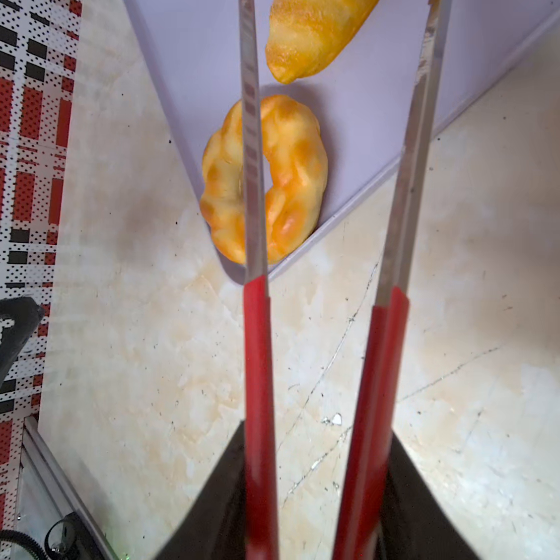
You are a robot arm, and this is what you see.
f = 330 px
**Given the doughnut @ [295, 153], is the tray @ [510, 0] down or up from it in the picture?
[A] down
[B] up**
B

**Toward the doughnut @ [295, 153]: must the tray @ [510, 0] shift left or right in the frame?
[A] left
[B] right**
A

